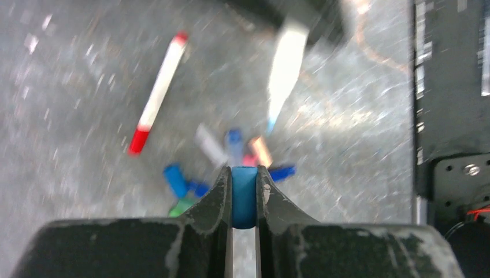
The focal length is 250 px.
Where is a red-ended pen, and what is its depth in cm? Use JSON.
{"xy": [179, 41], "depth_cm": 22.8}
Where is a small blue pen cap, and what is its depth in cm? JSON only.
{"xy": [172, 174], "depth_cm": 24.9}
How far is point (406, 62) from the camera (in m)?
0.238
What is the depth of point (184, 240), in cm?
3.3
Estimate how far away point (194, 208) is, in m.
0.086
